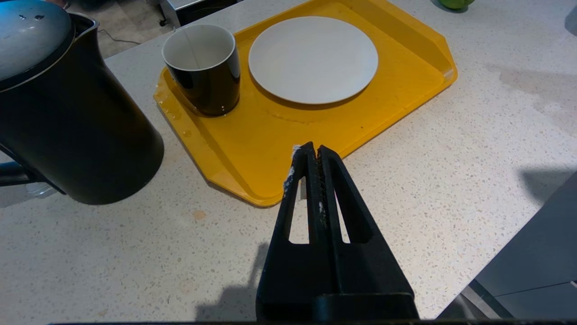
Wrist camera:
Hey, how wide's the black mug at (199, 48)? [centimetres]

roughly 8 centimetres

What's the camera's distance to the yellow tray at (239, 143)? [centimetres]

roughly 40 centimetres

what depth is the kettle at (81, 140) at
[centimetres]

roughly 28 centimetres

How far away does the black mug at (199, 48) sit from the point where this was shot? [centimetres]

roughly 40 centimetres

